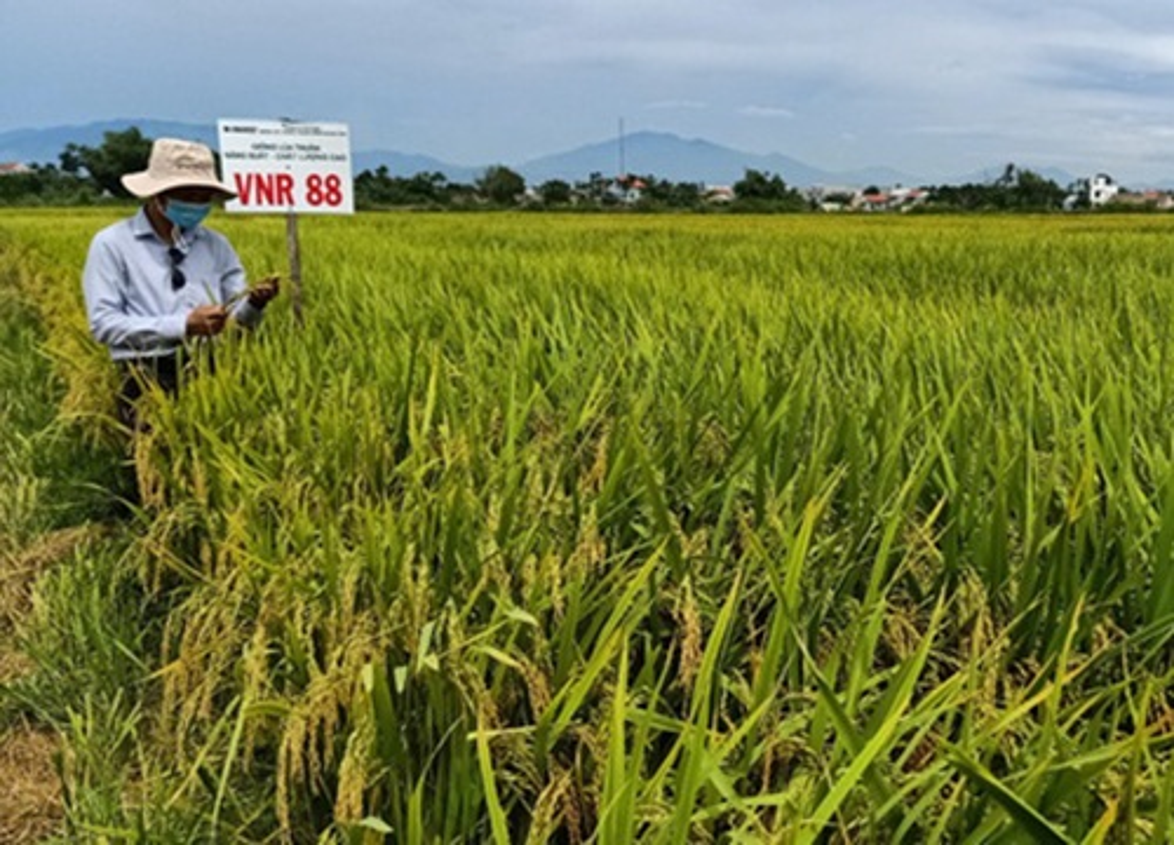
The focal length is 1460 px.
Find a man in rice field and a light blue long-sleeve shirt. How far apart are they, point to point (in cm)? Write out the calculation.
Man in rice field: pixel (165, 273), depth ≈ 488.3 cm
Light blue long-sleeve shirt: pixel (149, 289), depth ≈ 485.6 cm
Difference across the image ≈ 7.4 cm
Depth difference = 488.3 - 485.6 = 2.7 cm
Distance = √(difference across the image² + depth difference²) = √(7.4² + 2.7²) = 7.9 cm
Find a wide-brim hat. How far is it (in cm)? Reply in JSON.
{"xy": [177, 170], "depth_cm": 478.7}
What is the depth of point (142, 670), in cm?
392.7
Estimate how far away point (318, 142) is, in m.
5.695
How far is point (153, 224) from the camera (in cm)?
488.9
